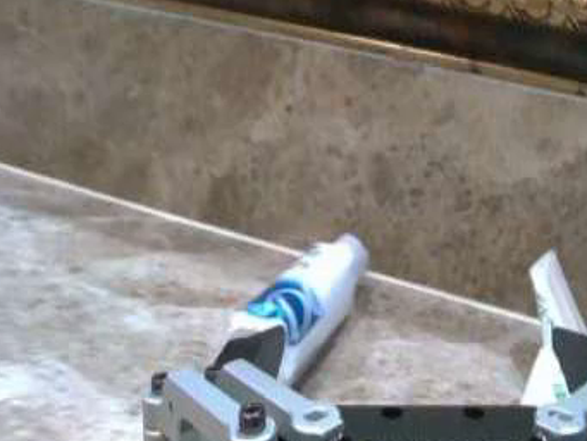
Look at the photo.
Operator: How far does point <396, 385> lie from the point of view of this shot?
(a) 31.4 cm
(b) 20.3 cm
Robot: (a) 31.4 cm
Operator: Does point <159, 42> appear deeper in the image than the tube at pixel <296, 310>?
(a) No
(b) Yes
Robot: (b) Yes
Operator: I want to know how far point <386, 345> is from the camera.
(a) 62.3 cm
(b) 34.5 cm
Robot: (b) 34.5 cm
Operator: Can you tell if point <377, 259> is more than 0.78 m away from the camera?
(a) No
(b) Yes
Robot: (a) No
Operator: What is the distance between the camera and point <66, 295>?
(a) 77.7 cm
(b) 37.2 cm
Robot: (b) 37.2 cm
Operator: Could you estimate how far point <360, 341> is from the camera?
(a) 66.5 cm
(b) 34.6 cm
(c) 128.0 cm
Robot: (b) 34.6 cm
